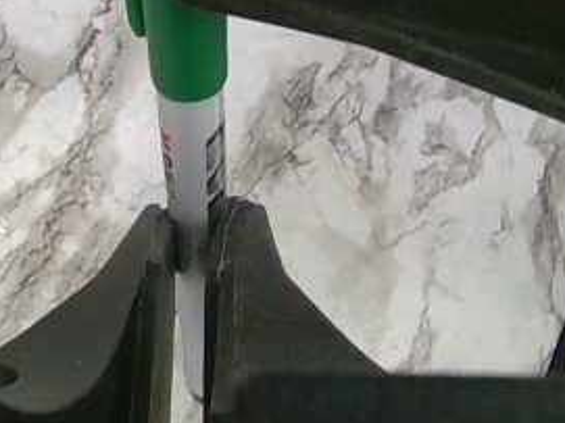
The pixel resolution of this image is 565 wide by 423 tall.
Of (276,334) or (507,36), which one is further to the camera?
(507,36)

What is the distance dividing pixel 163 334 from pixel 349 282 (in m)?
0.34

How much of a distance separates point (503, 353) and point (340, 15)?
0.39 meters

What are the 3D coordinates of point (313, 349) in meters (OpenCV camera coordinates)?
(0.003, 0.014, 0.085)

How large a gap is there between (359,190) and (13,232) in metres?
0.19

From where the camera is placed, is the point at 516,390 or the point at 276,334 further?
the point at 276,334

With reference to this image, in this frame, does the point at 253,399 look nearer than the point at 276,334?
Yes

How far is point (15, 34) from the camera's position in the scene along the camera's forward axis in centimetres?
38.1

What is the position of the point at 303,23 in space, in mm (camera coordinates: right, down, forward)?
(3, -23, 100)

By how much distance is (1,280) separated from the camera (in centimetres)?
34.4

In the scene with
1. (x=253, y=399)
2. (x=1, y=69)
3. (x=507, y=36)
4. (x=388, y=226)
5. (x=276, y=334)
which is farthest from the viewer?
(x=388, y=226)

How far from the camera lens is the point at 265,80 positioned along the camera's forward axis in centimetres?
44.4

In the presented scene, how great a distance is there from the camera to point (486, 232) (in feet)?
1.60

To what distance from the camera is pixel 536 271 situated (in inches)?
19.52

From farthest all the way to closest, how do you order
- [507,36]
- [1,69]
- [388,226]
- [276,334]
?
[388,226] → [1,69] → [507,36] → [276,334]

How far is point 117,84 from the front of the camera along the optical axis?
400mm

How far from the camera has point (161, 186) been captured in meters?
0.39

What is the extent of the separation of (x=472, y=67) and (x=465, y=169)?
395mm

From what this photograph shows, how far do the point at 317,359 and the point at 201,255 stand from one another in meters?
0.04

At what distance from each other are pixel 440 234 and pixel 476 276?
31 mm

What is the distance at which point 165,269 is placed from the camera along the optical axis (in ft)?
0.37

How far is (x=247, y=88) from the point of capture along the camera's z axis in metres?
0.44

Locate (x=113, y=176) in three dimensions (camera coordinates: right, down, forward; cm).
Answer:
(-8.0, -1.7, 38.3)
